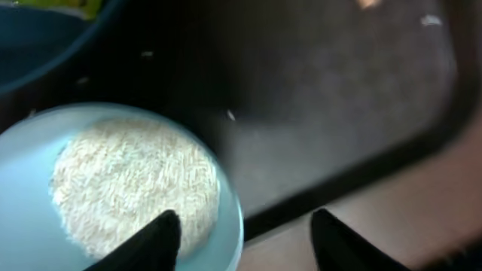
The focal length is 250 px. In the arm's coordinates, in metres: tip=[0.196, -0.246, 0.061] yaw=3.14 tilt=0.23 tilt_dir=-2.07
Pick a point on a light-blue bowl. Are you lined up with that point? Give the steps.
Light-blue bowl: pixel (38, 249)
Spot straight below the gripper: (230, 167)
Offset right in the image ≈ -0.108 m
Offset up in the image ≈ -0.038 m
Image right, in the arm's axes = (cos(yaw), sin(yaw)) = (cos(3.14), sin(3.14)) = (-1.000, 0.002)
Image up, in the arm's axes = (-sin(yaw), cos(yaw)) = (-0.002, -1.000)
Move = offset right × image right + offset up × image up = -0.108 × (-1.000, 0.002) + (-0.038) × (-0.002, -1.000) = (0.108, 0.038) m
New position = tip + move = (0.196, -0.246) + (0.108, 0.038) = (0.304, -0.208) m
Distance to move = √(0.108² + 0.038²) = 0.114 m
Lined up (within 0.02 m)? 0.114 ≥ 0.02, so no
